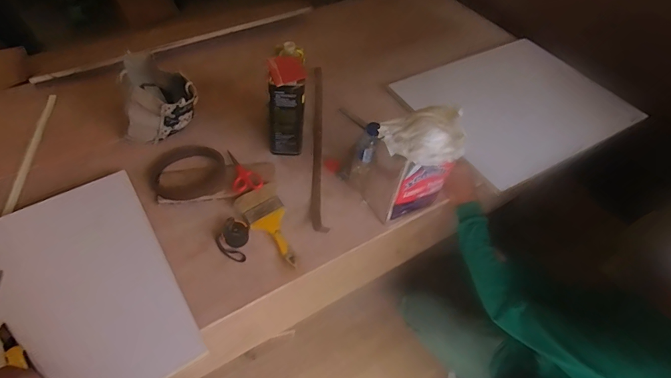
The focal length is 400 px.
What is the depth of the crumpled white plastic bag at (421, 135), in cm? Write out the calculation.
Opposite edges: (378, 135), (466, 135)
True size across the view ≈ 18.1 cm
Size in pixels = 466 - 378 = 88 px
Distance = focal length · true size / size in pixels = 400 · 18.1 / 88 = 82.3 cm
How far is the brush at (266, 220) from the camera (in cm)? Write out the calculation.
Opposite edges: (258, 188), (294, 266)
True size across the view ≈ 19.9 cm
Size in pixels = √((294 - 258)² + (266 - 188)²) = 86 px
Distance = focal length · true size / size in pixels = 400 · 19.9 / 86 = 92.6 cm
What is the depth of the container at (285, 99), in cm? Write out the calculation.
Opposite edges: (287, 55), (287, 155)
True size across the view ≈ 26.1 cm
Size in pixels = 155 - 55 = 100 px
Distance = focal length · true size / size in pixels = 400 · 26.1 / 100 = 104.4 cm
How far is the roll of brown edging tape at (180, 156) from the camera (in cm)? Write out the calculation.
Opposite edges: (156, 196), (220, 153)
True size across the view ≈ 20.3 cm
Size in pixels = √((220 - 156)² + (196 - 153)²) = 77 px
Distance = focal length · true size / size in pixels = 400 · 20.3 / 77 = 105.5 cm
